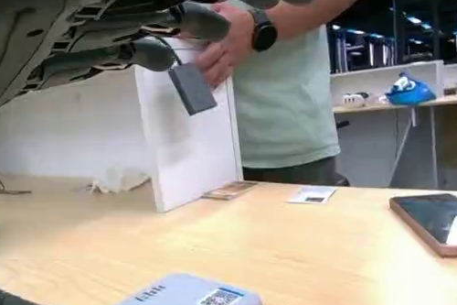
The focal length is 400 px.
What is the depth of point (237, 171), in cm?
69.6
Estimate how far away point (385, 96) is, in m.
2.64
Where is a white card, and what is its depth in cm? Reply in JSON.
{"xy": [313, 193], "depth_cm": 57.8}
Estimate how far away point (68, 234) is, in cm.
52.2
